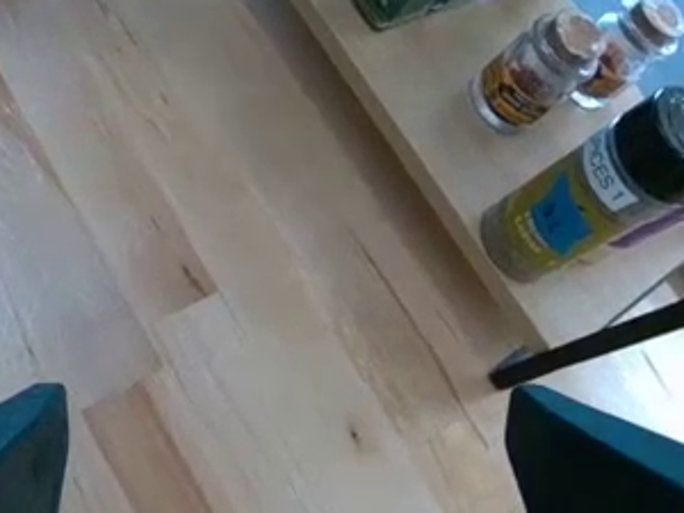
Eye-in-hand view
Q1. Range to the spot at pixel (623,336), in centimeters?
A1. ~34.0 cm

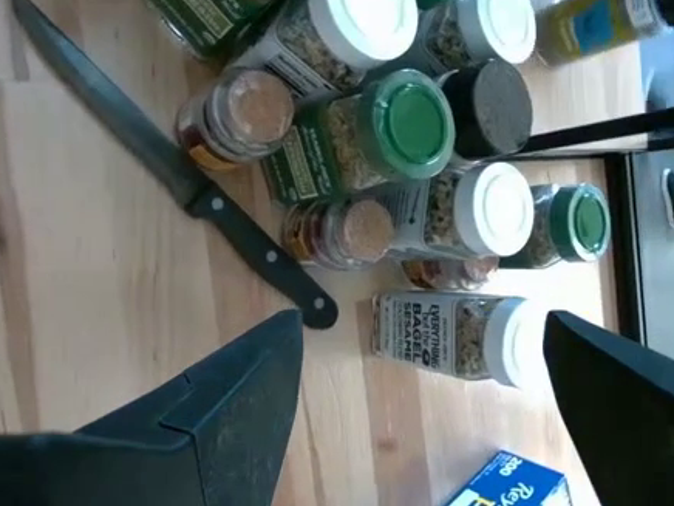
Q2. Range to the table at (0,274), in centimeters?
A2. ~21.8 cm

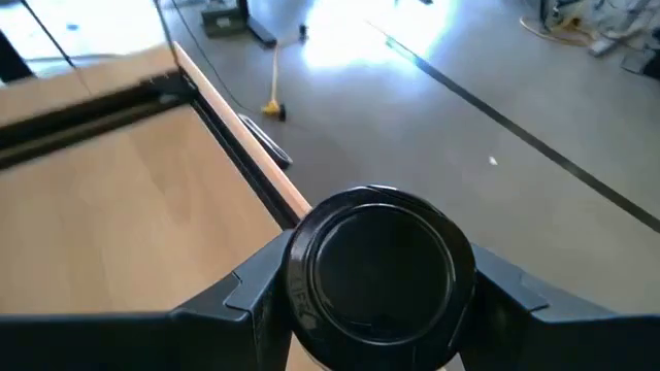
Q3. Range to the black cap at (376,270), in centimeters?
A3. ~7.6 cm

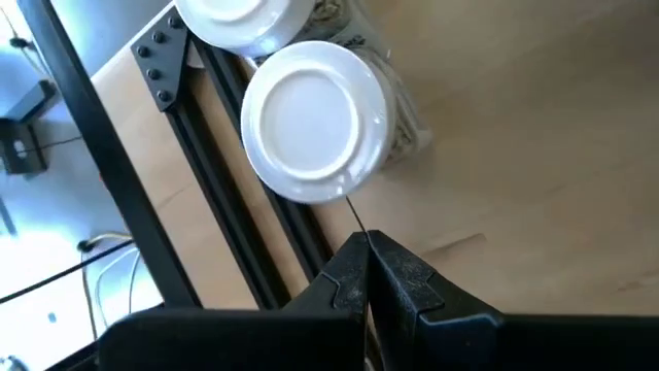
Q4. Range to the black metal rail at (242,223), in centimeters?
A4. ~27.3 cm

